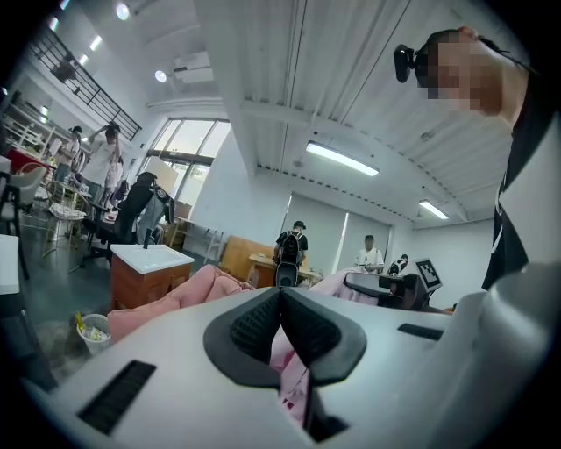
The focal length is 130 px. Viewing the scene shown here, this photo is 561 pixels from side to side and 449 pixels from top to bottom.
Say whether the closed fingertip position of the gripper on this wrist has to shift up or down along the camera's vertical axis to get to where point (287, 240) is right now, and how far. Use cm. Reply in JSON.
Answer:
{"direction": "down", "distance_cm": 23.3}

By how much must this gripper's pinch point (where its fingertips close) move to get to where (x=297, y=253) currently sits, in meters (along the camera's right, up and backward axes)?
(0.284, -0.441, -1.932)

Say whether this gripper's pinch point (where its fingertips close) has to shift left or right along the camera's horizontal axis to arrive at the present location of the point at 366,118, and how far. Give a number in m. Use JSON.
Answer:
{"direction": "right", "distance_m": 1.157}

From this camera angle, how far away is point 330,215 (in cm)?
359.6

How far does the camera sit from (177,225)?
2.58 m

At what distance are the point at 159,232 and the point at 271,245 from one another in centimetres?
249.5

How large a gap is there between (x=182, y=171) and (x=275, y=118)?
3.52m

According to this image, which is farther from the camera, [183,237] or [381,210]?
[381,210]

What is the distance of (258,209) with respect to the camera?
3314 mm

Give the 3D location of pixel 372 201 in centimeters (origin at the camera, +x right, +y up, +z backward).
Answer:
(273.4, 62.0, -337.4)

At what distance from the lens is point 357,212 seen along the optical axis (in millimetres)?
3564

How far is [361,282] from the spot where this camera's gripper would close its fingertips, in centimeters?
16.2

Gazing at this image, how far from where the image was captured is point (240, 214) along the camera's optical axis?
3245 millimetres

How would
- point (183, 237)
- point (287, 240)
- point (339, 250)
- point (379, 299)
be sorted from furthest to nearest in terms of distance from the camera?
point (339, 250) > point (183, 237) > point (287, 240) > point (379, 299)

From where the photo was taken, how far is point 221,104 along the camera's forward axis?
3.08 m

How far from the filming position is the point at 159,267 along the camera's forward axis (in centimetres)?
72.3

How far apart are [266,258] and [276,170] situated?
7.467 ft

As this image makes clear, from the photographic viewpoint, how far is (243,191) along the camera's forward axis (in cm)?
332.8

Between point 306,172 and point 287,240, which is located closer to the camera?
point 287,240

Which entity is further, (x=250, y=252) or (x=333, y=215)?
(x=333, y=215)

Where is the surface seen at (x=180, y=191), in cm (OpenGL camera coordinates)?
(-293.4, 92.0, -336.7)

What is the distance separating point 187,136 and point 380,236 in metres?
7.27

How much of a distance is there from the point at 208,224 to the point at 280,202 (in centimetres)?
194.4

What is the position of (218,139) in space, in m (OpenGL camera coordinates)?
(-1.925, 2.647, -3.637)

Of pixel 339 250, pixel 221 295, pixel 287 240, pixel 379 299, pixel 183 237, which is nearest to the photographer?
pixel 379 299

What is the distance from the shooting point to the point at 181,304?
0.63m

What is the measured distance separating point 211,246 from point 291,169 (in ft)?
8.71
